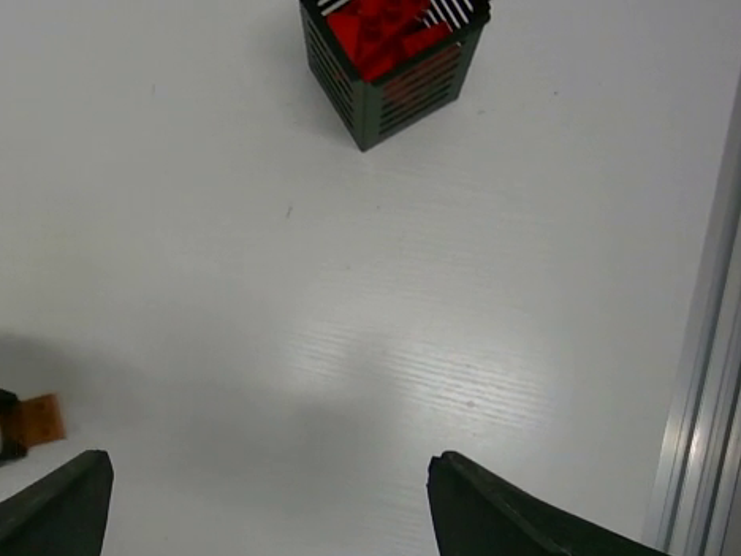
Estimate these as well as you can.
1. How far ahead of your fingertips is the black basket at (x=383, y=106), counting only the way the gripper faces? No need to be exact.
~271 millimetres
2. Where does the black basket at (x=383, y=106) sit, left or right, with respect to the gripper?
right
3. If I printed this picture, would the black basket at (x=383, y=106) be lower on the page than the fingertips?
no
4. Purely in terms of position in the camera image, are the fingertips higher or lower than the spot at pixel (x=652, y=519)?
higher
